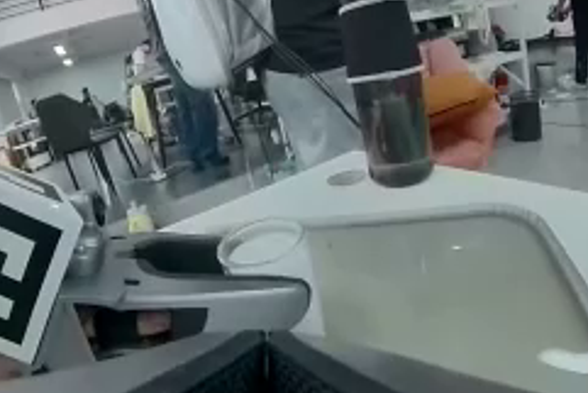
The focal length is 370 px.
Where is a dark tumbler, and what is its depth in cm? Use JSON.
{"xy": [389, 96], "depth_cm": 40.6}
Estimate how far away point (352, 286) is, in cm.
27.9
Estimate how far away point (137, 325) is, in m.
0.155
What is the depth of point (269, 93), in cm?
91.7
